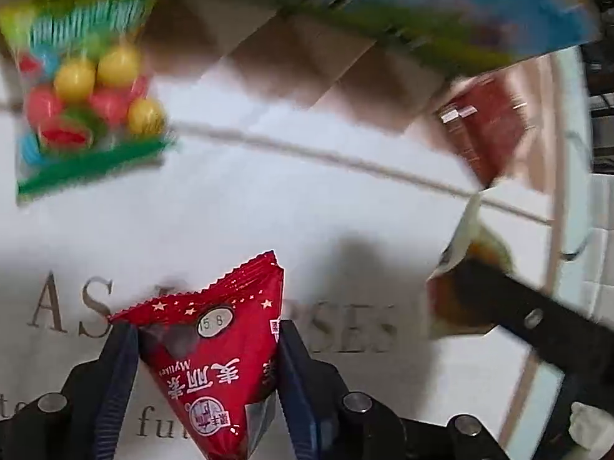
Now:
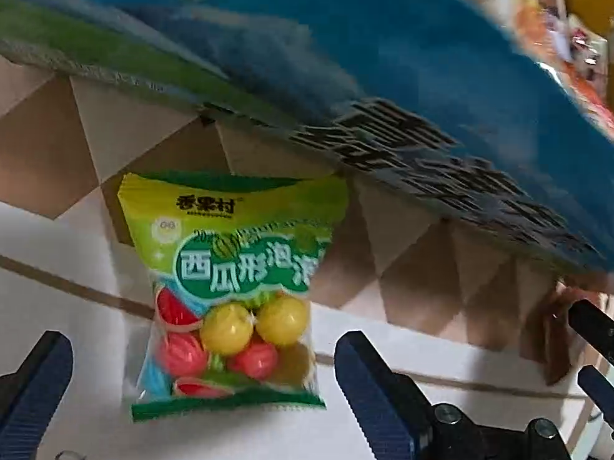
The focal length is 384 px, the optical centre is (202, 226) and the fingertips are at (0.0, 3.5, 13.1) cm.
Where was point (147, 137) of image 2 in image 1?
out of view
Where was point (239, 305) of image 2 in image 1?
[79, 57]
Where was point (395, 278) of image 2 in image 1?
[246, 56]
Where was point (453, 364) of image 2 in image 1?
[338, 140]
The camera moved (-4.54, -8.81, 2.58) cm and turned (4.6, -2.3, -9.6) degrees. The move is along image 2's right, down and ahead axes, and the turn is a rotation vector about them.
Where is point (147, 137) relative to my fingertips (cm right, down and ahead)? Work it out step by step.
In image 1: out of view, so can't triangulate
Estimated depth ≈ 15.2 cm
Right of the camera = (x − centre x) × depth ÷ focal length = (147 − 202) × 15.2 ÷ 384 = -2.2 cm
Down from the camera = (y − centre y) × depth ÷ focal length = (137 − 226) × 15.2 ÷ 384 = -3.5 cm
Offset = (right, down, depth) − fingertips = (-2.2, -3.5, 15.2) − (0.0, 3.5, 13.1) = (-2.2, -7.0, 2.1) cm
Is that point where the fingertips would close? no
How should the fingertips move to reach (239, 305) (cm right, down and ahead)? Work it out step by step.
In image 1: (79, 57)
Lens distortion: too large to triangulate
Estimated depth ≈ 13.1 cm
Right of the camera = (x − centre x) × depth ÷ focal length = (239 − 202) × 13.1 ÷ 384 = 1.3 cm
Down from the camera = (y − centre y) × depth ÷ focal length = (305 − 226) × 13.1 ÷ 384 = 2.7 cm
Offset = (right, down, depth) − fingertips = (1.3, 2.7, 13.1) − (0.0, 3.5, 13.1) = (1.3, -0.8, 0.0) cm
Is that point where the fingertips would close? yes
